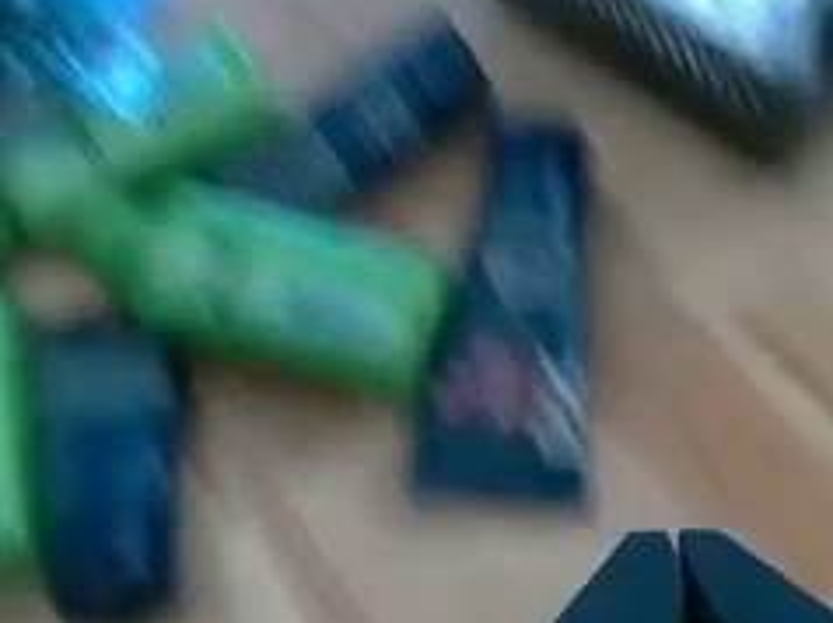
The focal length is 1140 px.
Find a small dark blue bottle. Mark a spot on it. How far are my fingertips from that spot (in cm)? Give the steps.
Where the fingertips would meet: at (692, 567), depth ≈ 10.9 cm
Small dark blue bottle: at (113, 411), depth ≈ 27.8 cm
Forward = object depth − fingertip depth = 27.8 − 10.9 = 16.9 cm
Right of the fingertips ≈ -12.6 cm
Down from the fingertips ≈ -0.9 cm
Straight-line distance = √(forward² + right² + down²) = √(16.9² + (-12.6)² + (-0.9)²) = 21.1 cm
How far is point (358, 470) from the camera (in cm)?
28.5
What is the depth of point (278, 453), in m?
0.29
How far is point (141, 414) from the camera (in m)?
0.28
